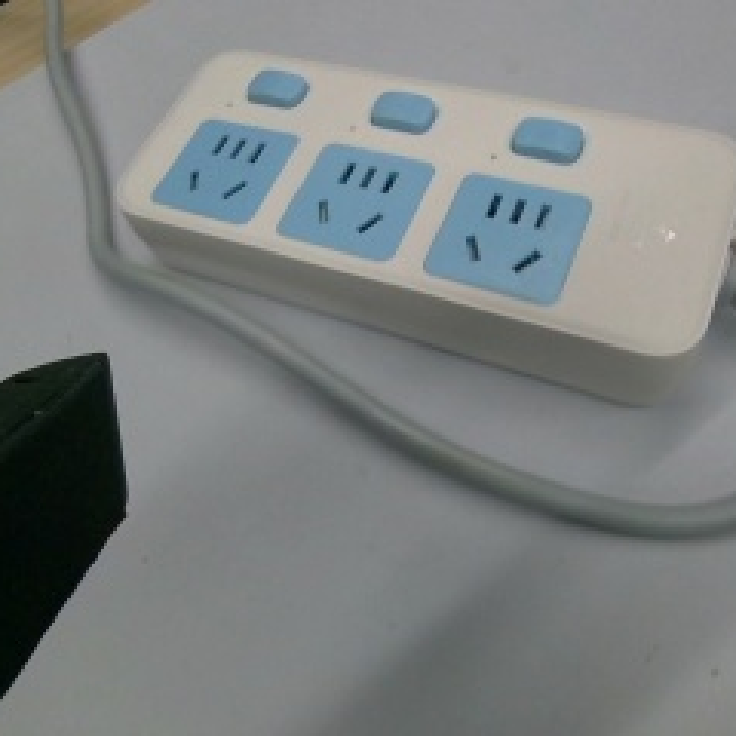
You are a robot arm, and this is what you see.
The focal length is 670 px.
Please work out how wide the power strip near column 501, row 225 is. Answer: 7.3 cm
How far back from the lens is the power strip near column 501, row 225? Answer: 16.8 cm
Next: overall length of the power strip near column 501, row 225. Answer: 16.3 cm
